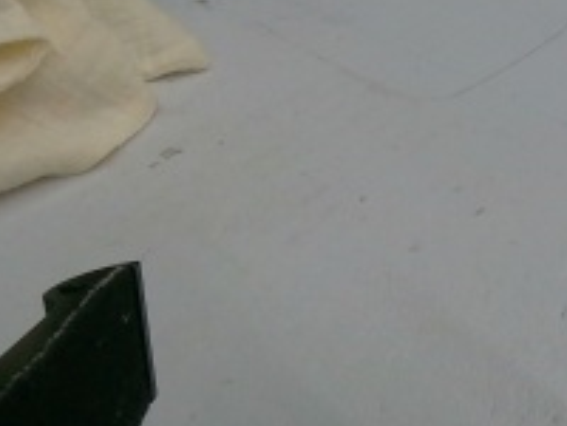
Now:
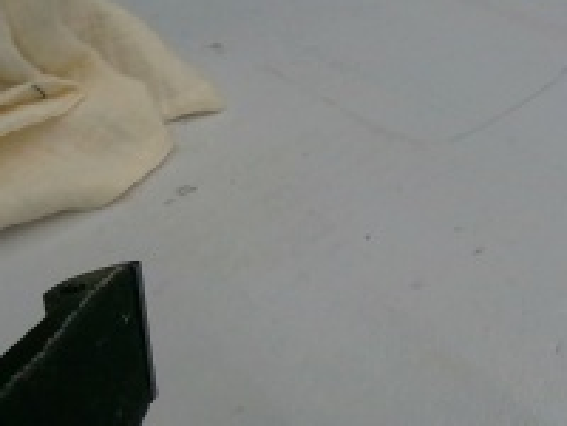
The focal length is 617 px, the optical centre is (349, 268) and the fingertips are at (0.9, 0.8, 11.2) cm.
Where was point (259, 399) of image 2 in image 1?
[250, 369]
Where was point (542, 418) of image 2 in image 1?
[547, 386]
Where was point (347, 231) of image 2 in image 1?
[341, 193]
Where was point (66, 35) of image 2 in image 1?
out of view
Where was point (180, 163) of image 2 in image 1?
[164, 124]
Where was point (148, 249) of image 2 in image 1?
[133, 215]
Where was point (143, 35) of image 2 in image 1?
out of view
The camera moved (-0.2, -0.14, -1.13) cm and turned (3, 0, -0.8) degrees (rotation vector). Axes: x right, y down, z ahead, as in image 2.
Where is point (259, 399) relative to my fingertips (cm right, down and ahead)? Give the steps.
Same point in image 1: (250, 369)
Lens distortion: small
With the camera's turn undone = (250, 369) rotated by (-3, 0, 0.8) degrees = (247, 401)
Shift in x = 247 - 259 = -12 px
Pixels from centre = 247 - 349 = -102 px
Depth = (focal length * move right - pixels from centre * move ahead) / shift = (617 * (-0.2) - (-102) * (-1.13)) / (-12) = (-123.4 - 115.26) / (-12) = -238.66 / (-12) = 19.9 cm
Right of the camera = (x - centre x) * depth / focal length = (259 - 349) * 19.9 / 617 = -2.9 cm
Down from the camera = (y - centre y) * depth / focal length = (399 - 268) * 19.9 / 617 = 4.2 cm
From the fingertips = (right, down, depth) - fingertips = (-2.9, 4.2, 19.9) - (0.9, 0.8, 11.2) = (-3.8, 3.4, 8.7) cm
Between the fingers? no
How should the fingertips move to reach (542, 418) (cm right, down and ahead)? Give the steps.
Same point in image 1: (547, 386)
Lens distortion: small
With the camera's turn undone = (547, 386) rotated by (-3, 0, 0.8) degrees = (547, 423)
Shift in x = 547 - 542 = 5 px, too small to triangulate
Estimated depth ~ 19.0 cm
Right of the camera = (x - centre x) * depth / focal length = (542 - 349) * 19.0 / 617 = 5.9 cm
Down from the camera = (y - centre y) * depth / focal length = (418 - 268) * 19.0 / 617 = 4.6 cm
From the fingertips = (right, down, depth) - fingertips = (5.9, 4.6, 19.0) - (0.9, 0.8, 11.2) = (5.0, 3.8, 7.8) cm
Between the fingers? no
